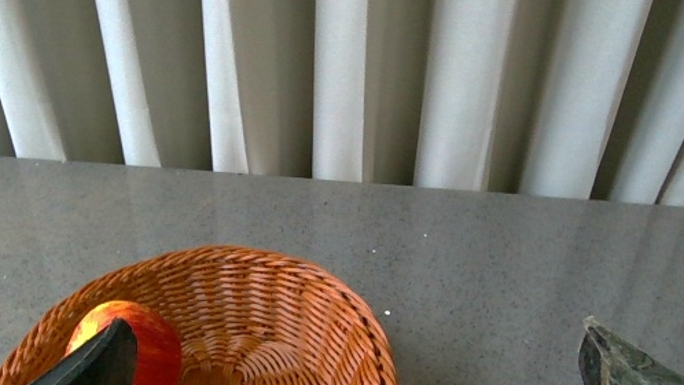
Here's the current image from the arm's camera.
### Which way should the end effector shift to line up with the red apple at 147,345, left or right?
left

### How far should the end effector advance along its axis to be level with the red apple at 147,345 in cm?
16.9

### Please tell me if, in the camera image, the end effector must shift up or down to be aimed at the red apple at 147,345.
down

